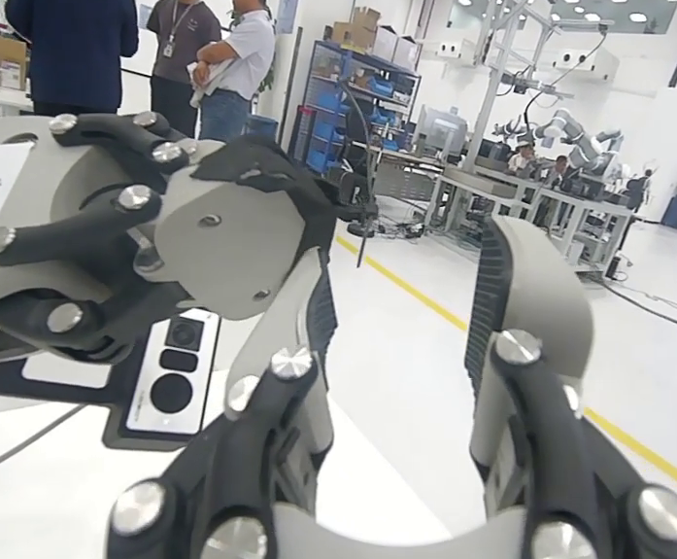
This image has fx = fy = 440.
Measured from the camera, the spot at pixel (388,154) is 170.8 inches away.
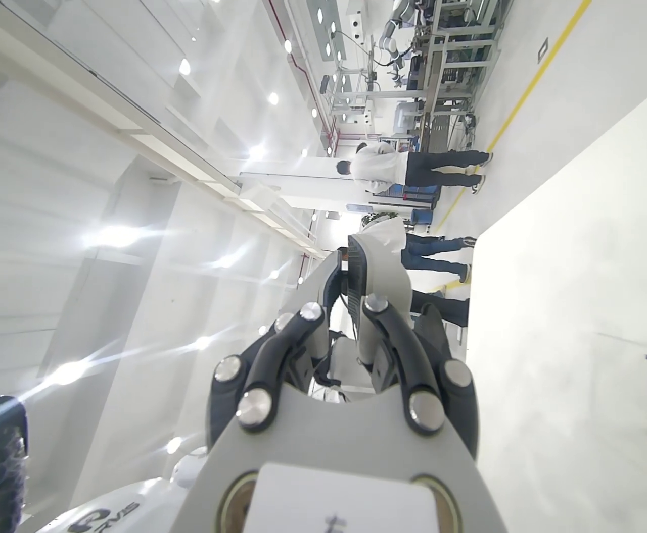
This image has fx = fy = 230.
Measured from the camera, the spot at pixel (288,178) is 264.7 inches away.
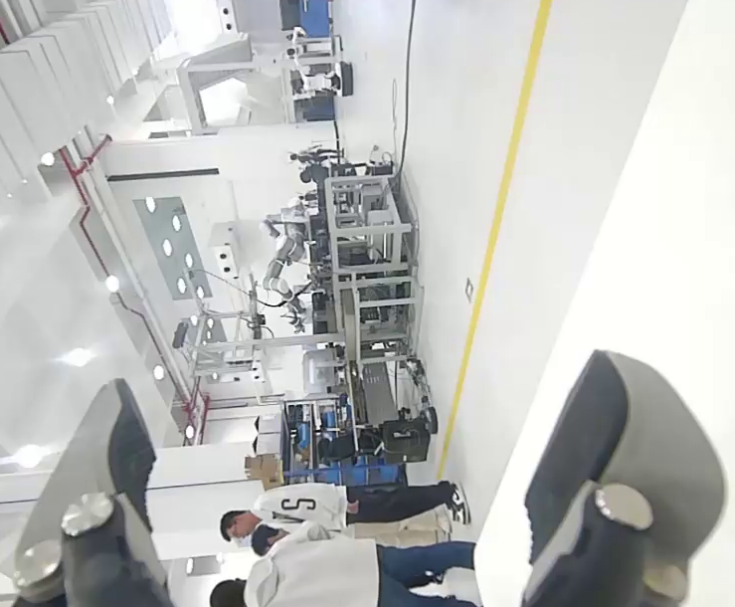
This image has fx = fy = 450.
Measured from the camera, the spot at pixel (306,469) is 223.3 inches away.
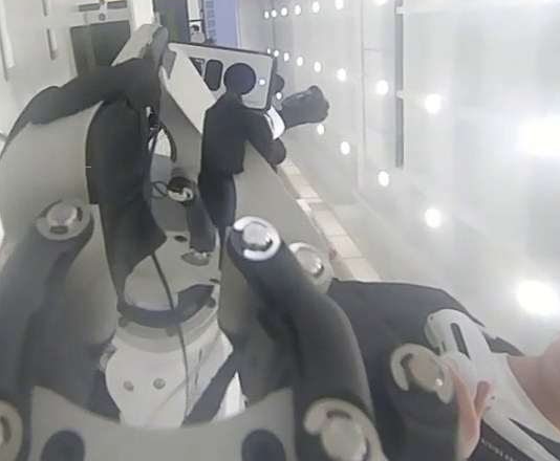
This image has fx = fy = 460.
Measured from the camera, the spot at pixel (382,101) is 298.8 inches away.
